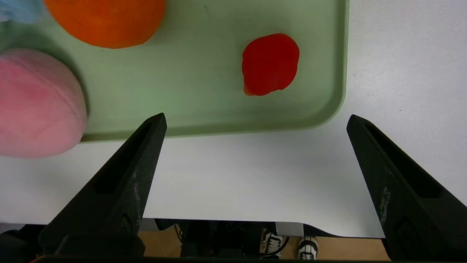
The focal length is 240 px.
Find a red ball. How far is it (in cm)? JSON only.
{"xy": [270, 64], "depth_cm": 18.2}
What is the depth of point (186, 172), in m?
0.291
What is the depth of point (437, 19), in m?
0.176
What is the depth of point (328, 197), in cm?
27.2
